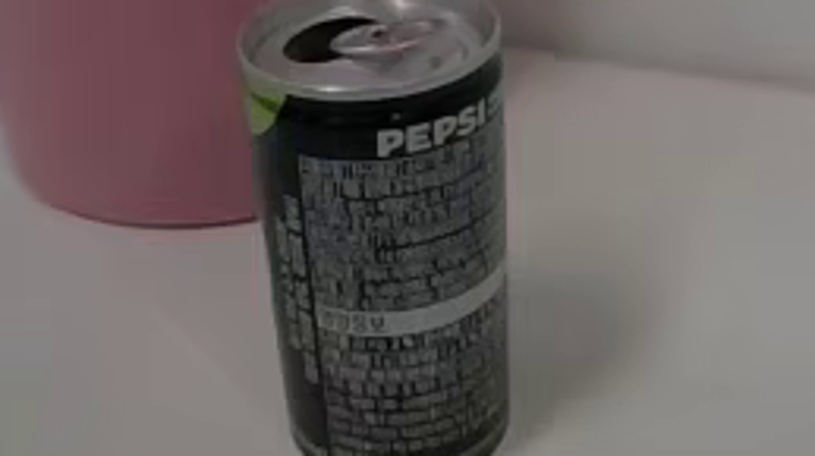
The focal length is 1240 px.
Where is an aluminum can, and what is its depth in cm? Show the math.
Location: (385, 237)
Opposite edges: (266, 241), (505, 231)
Span in the image = sqrt((505 - 266)^2 + (241 - 231)^2) = 239 px
Real span: about 5.0 cm
Depth = focal length * real span / span in the image = 1240 * 5.0 / 239 = 25.9 cm
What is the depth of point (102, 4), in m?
0.347
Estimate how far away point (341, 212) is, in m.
0.241
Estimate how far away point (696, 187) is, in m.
0.372
